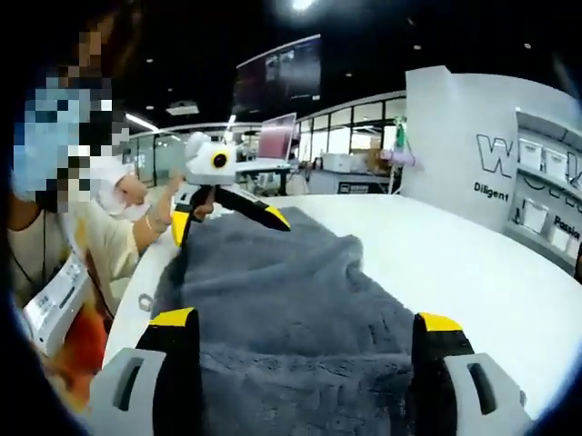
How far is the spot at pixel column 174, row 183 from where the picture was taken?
Close to 27.6cm.
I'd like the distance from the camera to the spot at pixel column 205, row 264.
27.6cm, roughly.
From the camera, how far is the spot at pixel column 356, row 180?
Maybe 238.0cm.
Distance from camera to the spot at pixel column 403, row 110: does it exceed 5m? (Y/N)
N
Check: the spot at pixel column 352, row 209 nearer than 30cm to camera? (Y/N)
N
